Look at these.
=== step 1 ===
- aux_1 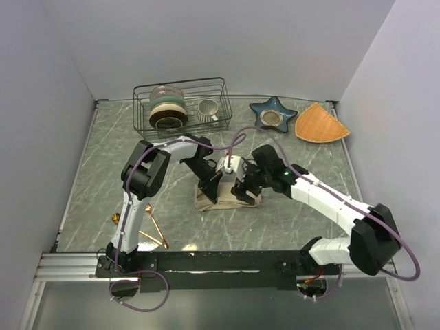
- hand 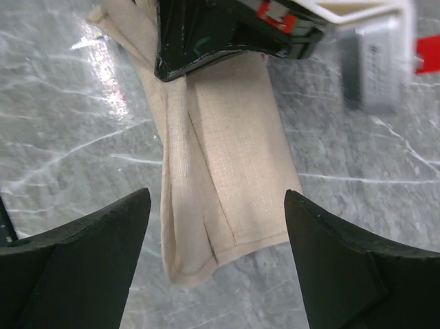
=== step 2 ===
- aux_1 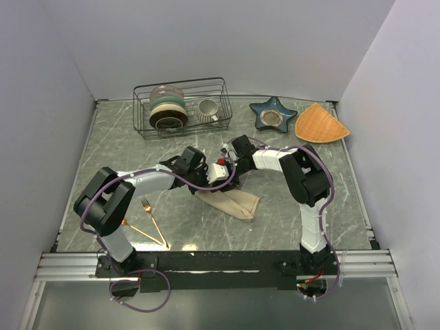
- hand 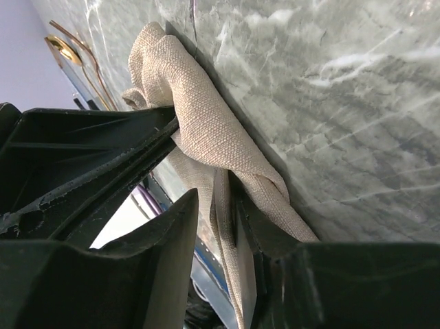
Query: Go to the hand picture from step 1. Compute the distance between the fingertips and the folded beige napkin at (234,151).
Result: 10.5 cm
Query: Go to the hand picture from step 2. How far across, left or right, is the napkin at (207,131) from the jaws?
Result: Left 0.2 cm
